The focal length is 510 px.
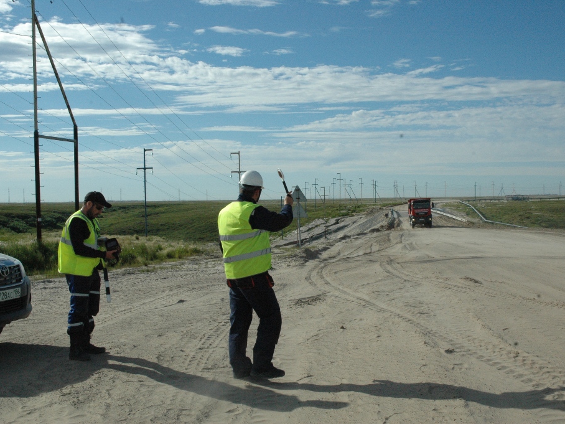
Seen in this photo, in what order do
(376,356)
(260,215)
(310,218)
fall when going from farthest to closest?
1. (310,218)
2. (376,356)
3. (260,215)

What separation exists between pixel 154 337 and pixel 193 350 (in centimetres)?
104

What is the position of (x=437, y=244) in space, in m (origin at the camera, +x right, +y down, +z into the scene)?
(7.08, 1.48, 23.28)

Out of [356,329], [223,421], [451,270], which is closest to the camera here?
[223,421]

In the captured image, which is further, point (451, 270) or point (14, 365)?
point (451, 270)

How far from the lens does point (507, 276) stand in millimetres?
12310

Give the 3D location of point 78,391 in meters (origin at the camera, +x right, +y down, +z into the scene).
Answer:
(-2.01, 1.77, 5.03)

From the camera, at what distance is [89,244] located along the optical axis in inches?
243

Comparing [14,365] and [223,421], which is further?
[14,365]

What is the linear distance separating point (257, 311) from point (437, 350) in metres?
2.34

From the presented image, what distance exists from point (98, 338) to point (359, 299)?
484cm

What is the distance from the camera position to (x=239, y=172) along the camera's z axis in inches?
1870

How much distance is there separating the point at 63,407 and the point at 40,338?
305 cm

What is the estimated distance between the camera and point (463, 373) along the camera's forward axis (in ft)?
17.1

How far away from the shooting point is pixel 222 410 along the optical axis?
4.46 m

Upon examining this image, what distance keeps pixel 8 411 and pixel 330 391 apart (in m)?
2.91

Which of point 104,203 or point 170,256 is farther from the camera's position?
point 170,256

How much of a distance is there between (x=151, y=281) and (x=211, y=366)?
8727mm

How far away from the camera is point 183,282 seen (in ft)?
44.6

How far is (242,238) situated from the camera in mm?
5112

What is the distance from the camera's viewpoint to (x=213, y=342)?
680 centimetres

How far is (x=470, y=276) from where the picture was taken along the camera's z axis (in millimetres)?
12339

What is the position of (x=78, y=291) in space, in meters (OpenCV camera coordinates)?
(-2.41, 0.93, 6.04)
